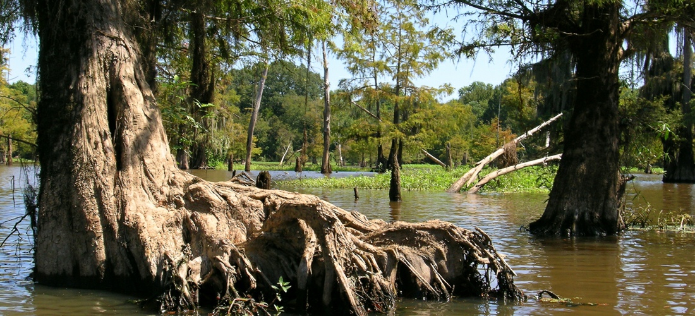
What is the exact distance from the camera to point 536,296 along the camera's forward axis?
7.39 meters

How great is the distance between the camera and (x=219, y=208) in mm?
7539

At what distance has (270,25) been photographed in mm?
11312

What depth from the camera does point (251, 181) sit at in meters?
10.7

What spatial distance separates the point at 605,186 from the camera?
481 inches

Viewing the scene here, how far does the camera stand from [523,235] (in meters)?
12.5

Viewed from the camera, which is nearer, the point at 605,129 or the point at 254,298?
the point at 254,298

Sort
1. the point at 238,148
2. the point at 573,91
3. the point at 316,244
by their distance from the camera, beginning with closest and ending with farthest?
the point at 316,244, the point at 573,91, the point at 238,148

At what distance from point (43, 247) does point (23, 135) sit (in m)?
47.5

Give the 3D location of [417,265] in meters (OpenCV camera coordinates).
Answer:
(0.83, 1.27, 7.28)

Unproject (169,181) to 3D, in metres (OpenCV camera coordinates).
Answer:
(-2.24, 0.30, 7.72)

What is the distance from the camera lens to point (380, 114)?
42.1 m

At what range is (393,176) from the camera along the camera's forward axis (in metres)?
20.6

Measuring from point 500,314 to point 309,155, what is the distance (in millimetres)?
67838

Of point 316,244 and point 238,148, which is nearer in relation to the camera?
point 316,244

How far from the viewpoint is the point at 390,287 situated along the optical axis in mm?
6879

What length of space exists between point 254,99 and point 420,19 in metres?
30.5

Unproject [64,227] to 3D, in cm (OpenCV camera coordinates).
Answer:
(-331, 82, 721)

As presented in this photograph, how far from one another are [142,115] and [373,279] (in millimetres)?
3608

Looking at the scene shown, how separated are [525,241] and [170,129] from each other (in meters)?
6.90

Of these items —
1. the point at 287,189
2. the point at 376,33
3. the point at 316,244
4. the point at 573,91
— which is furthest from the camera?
the point at 287,189

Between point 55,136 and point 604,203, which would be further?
point 604,203

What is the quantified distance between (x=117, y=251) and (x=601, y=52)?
9.94m
